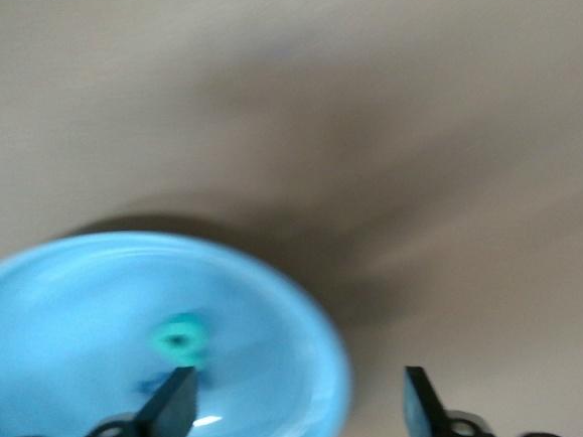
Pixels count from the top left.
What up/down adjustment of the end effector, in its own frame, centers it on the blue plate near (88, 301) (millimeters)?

up by 24 millimeters

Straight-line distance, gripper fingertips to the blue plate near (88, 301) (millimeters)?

116 millimeters

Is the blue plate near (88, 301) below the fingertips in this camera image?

no

